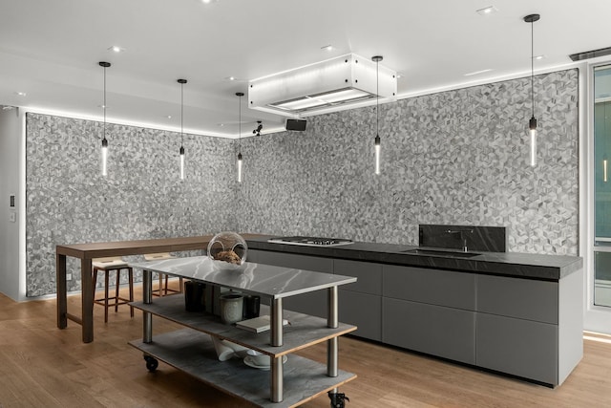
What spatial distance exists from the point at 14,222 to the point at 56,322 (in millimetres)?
1873

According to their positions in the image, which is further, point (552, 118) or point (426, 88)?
point (426, 88)

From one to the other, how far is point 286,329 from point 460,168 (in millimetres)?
3219

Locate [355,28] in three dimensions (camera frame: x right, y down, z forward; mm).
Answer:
(404, -1416, 3480)

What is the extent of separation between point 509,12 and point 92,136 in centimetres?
571

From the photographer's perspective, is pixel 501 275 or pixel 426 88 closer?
pixel 501 275

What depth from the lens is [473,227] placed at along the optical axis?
4.36m

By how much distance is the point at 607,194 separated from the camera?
430cm

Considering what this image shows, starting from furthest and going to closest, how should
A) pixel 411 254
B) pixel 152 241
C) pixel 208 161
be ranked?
pixel 208 161
pixel 152 241
pixel 411 254

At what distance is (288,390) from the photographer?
2666mm

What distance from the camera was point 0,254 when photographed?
20.8 feet

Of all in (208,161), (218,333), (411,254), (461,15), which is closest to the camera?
(218,333)

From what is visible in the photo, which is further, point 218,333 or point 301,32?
point 301,32

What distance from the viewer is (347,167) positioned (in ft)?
20.5

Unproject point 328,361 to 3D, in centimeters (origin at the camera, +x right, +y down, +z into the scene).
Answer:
(16, 105, 288)

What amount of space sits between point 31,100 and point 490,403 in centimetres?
585

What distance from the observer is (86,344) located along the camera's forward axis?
4.21 metres

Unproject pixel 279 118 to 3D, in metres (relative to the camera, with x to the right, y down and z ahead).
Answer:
(-0.41, -1.35, 6.79)

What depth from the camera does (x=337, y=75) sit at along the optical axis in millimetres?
4098

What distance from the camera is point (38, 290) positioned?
5.98m

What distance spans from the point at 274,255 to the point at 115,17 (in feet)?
9.34

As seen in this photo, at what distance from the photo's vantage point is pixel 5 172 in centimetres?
616

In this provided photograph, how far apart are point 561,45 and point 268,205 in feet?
16.0
